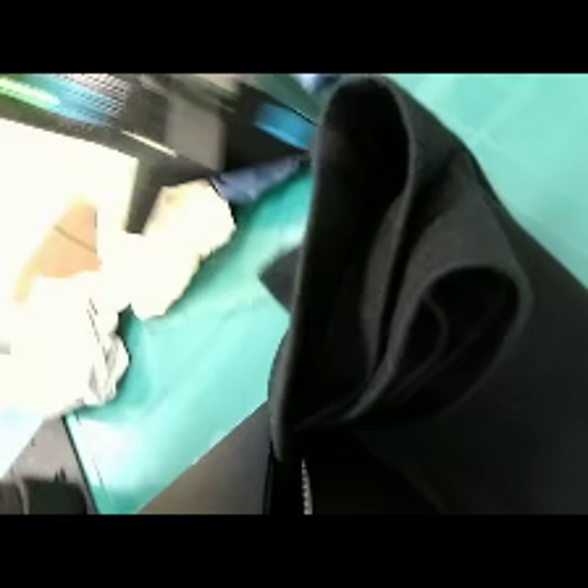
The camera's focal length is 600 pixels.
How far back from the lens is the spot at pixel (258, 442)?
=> 13.4cm.
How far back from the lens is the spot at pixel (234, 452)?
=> 13.1cm.
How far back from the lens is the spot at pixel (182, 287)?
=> 63.8cm.
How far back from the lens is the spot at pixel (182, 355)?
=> 61.3cm.
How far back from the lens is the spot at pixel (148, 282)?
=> 66.0cm.
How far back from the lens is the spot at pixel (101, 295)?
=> 72.0cm.
